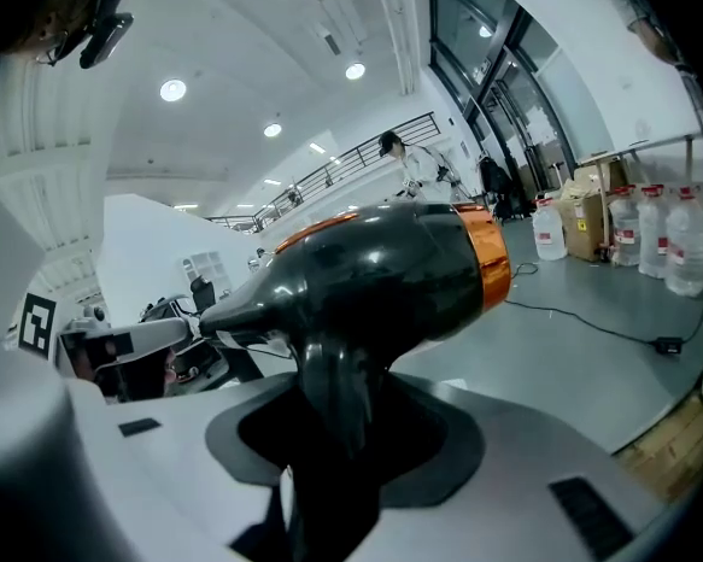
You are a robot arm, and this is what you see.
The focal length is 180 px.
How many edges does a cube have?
Twelve edges.
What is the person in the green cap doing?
The cap is dark, not green; they seem to be looking down.
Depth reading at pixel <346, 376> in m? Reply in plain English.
About 0.08 m from the camera.
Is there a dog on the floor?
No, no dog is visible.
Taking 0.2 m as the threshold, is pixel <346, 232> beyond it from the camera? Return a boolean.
False
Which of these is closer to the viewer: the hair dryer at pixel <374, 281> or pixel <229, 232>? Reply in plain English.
The hair dryer at pixel <374, 281>, by the look of it.
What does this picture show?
A wide-angle view of a bright indoor space with a glossy black and orange object like a hair dryer up close, a person in a dark cap behind it, and large clear bottles on the right.
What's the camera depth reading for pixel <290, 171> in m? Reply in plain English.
6.39 m.
